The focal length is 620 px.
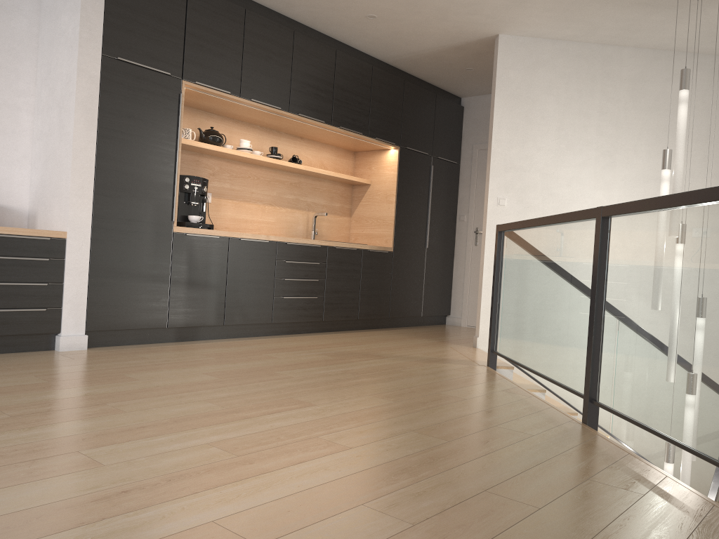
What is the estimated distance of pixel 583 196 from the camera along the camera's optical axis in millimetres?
5412

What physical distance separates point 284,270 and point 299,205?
3.68 ft

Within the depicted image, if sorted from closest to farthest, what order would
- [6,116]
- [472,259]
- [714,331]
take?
[714,331] → [6,116] → [472,259]

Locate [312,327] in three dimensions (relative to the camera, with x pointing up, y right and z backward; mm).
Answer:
(-529, -427, -5690)

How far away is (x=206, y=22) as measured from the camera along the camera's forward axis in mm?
4580

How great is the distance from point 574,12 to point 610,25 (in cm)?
41

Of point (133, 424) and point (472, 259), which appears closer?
point (133, 424)

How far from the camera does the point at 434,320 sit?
7235mm

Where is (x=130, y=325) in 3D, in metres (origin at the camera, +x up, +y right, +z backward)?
(-0.39, -1.56, -4.26)

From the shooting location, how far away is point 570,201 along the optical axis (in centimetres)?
541

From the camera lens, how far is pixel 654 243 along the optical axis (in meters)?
2.43

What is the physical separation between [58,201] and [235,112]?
181 centimetres

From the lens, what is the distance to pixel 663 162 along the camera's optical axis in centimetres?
430

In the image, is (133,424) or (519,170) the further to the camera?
(519,170)

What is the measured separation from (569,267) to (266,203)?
133 inches

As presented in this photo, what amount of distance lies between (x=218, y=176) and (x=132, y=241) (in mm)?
1411

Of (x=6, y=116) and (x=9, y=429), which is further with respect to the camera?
(x=6, y=116)

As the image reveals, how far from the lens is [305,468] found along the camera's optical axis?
6.61ft

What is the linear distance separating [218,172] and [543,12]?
2.96m

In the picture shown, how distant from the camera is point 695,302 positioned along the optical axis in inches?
84.5

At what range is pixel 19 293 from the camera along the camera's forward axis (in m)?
3.70

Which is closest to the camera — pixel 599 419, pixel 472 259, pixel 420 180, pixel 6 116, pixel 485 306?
pixel 6 116

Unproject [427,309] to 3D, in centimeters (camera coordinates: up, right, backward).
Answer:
(-45, 76, -701)
